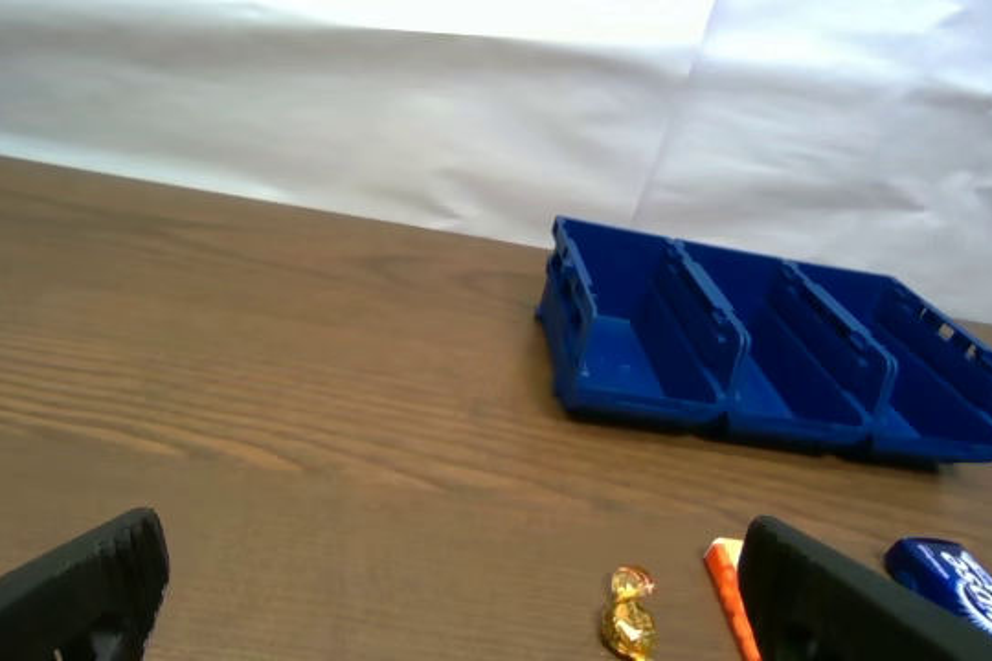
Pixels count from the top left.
is the gold candy on the gripper's right side
(Y/N)
Y
remaining gripper advance to the blue packet? No need to be exact. Spell it out.
sixteen centimetres
How far from the camera would you say the gold candy is? No need to be exact. Spell it out.
twenty-six centimetres
Quick one: is the blue packet leftward of the tool tip? (Y/N)
N
